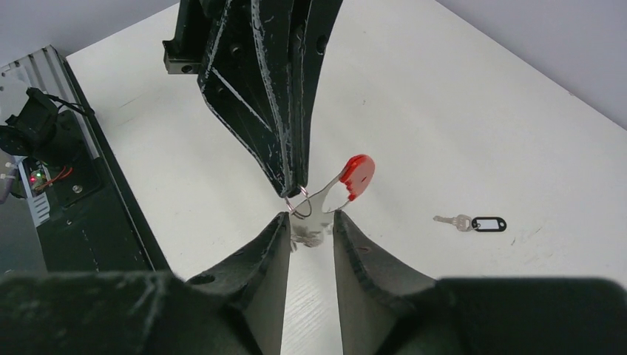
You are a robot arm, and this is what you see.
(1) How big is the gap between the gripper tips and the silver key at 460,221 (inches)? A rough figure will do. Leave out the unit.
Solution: 15
